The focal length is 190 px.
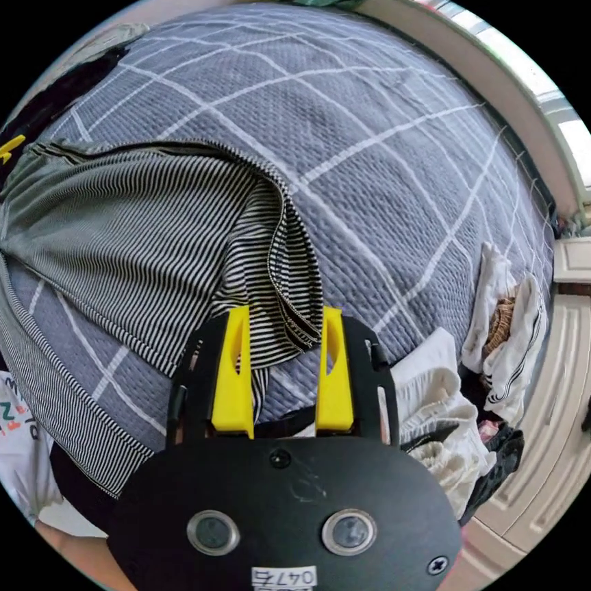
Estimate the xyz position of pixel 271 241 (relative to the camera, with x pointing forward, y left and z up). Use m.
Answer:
(0.153, 0.019, 0.044)

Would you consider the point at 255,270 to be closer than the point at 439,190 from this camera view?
Yes

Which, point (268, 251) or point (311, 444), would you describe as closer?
point (311, 444)

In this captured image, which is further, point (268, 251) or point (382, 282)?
point (382, 282)

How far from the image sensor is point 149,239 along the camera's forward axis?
0.146m

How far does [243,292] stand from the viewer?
15.0cm

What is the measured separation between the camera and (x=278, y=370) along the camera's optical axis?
0.549ft

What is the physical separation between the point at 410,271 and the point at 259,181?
0.180 metres

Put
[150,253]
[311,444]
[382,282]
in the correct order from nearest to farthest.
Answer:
[311,444], [150,253], [382,282]

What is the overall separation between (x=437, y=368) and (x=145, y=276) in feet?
0.880

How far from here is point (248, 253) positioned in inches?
5.98

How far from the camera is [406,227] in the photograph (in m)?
0.193

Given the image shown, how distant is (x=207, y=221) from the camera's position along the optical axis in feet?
0.512

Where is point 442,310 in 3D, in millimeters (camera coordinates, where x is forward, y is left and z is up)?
(198, -184, -15)

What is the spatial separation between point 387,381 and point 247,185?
0.182 m

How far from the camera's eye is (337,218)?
0.589 ft

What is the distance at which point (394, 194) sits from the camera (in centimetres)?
19.2

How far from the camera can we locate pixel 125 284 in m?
0.141

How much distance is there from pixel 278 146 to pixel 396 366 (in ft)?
0.808

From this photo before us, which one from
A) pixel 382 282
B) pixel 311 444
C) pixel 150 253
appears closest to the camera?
pixel 311 444

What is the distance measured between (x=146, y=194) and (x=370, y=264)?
23.6cm

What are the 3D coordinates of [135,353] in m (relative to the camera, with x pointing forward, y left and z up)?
(0.141, 0.155, -0.052)

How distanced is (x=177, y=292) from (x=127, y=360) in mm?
92
